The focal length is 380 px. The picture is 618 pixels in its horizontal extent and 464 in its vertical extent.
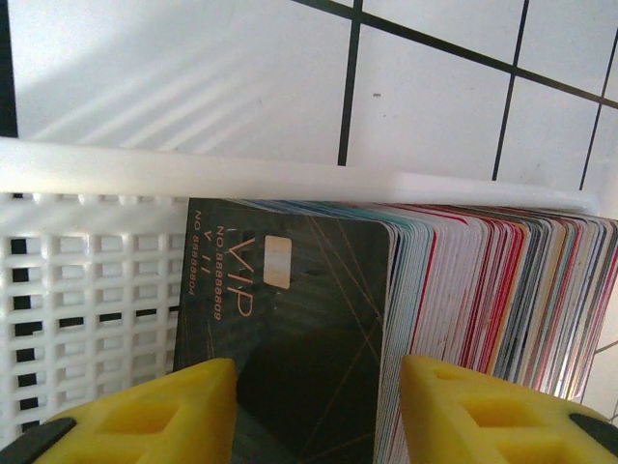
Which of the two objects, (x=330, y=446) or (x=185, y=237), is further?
(x=185, y=237)

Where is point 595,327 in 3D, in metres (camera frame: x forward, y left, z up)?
(0.167, -0.127, -0.040)

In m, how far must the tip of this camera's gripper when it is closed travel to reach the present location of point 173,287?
0.054

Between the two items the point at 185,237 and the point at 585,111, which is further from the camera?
the point at 585,111

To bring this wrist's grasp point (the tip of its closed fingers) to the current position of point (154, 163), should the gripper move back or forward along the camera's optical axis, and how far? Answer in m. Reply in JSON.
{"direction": "back", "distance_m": 0.021}

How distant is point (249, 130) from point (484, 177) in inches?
5.07

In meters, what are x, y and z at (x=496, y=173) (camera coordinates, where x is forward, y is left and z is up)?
(0.196, -0.097, 0.032)

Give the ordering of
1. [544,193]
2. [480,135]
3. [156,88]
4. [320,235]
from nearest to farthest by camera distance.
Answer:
[320,235]
[156,88]
[544,193]
[480,135]

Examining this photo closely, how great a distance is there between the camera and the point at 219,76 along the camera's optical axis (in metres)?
0.112

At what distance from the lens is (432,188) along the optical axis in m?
0.117

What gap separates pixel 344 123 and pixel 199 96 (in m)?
0.053

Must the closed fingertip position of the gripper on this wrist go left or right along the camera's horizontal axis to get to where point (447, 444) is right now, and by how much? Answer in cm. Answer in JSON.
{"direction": "right", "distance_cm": 2.1}

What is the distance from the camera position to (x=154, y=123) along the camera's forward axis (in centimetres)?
10.6

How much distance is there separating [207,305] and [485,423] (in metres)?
0.072

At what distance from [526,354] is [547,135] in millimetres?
138

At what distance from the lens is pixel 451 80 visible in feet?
0.538

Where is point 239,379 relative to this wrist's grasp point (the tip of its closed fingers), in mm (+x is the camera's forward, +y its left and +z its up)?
(2, 19, -2)

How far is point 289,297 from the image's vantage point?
0.280 ft

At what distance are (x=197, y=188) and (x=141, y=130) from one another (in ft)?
0.133

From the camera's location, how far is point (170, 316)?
0.119 metres

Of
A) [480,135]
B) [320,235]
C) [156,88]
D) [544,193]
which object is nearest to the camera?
[320,235]

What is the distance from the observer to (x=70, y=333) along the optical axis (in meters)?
0.105

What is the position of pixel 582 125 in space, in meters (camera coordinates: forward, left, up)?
(0.233, -0.169, 0.068)

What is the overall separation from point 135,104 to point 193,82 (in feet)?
0.057

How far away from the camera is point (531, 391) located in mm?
69

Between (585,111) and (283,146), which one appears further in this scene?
(585,111)

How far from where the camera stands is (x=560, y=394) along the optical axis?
0.162 meters
